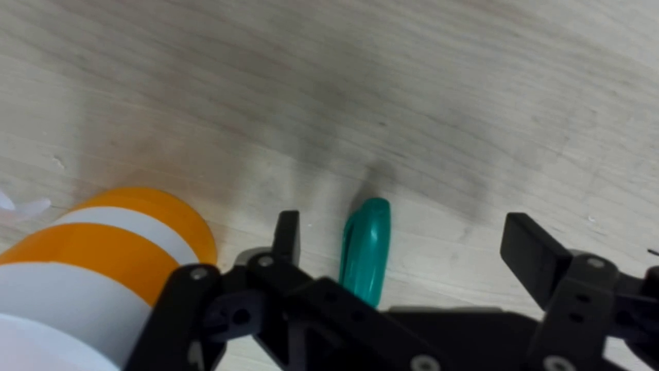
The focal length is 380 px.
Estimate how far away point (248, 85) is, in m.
0.150
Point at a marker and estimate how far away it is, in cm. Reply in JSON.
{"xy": [366, 252], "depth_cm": 15.8}
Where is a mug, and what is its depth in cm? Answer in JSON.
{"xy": [98, 258], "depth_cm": 11.3}
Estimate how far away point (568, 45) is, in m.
0.149
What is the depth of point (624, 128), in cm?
16.2
